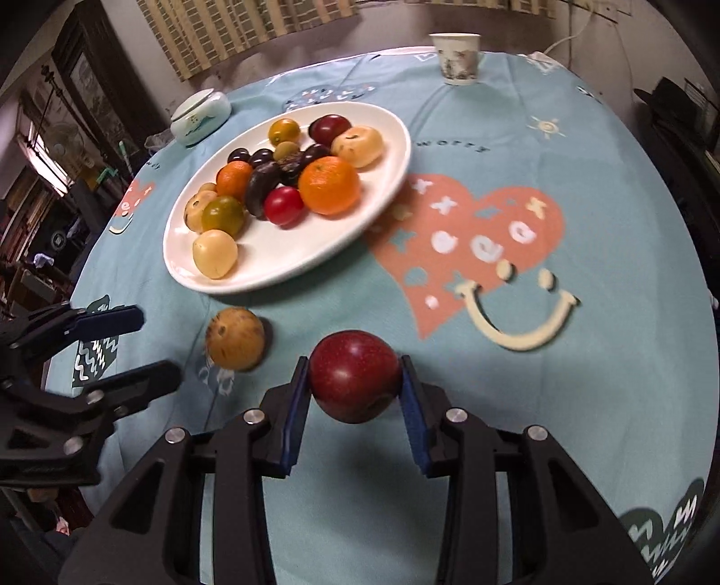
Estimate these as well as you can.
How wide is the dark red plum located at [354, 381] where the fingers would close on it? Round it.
Approximately 4 cm.
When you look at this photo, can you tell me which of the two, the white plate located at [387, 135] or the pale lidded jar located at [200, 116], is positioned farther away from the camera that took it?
The pale lidded jar is further away.
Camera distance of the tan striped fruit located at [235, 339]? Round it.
That's 15 cm.
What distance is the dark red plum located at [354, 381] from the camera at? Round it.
Somewhere near 10 cm.
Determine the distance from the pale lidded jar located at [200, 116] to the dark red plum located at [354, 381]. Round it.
That's roughly 56 cm.
